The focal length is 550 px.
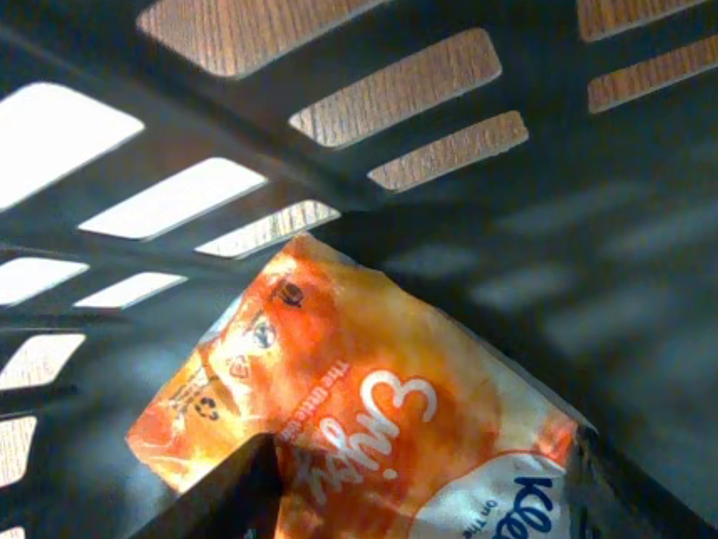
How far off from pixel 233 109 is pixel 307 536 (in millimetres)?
70

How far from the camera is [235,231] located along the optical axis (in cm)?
9.8

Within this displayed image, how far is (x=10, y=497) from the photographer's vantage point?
0.430ft

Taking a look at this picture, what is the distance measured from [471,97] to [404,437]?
5.5 centimetres

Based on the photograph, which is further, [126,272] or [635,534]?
[126,272]

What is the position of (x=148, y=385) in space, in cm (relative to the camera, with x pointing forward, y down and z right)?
(13.4, 2.7, -4.9)

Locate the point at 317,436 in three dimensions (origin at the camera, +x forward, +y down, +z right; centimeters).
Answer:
(9.4, 2.8, -0.7)

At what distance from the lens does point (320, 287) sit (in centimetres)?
9.8

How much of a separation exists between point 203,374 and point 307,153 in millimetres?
49

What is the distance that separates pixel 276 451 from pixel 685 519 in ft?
0.208

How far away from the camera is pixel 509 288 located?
106 mm

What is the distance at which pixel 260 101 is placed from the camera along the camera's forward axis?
2.49 inches

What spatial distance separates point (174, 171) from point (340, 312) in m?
0.037

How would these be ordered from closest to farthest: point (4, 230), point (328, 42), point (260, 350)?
point (328, 42)
point (4, 230)
point (260, 350)

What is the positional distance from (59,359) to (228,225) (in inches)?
2.38

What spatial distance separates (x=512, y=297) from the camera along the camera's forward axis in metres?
0.106

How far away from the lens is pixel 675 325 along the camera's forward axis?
9.4 cm

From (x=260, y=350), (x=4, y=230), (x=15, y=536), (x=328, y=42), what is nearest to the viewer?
(x=328, y=42)

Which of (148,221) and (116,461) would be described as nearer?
(148,221)

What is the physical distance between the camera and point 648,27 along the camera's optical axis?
0.064m

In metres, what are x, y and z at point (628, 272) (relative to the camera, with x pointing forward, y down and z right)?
(0.098, 0.000, 0.051)

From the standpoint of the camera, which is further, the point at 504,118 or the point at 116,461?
the point at 116,461

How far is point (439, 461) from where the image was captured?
0.089m
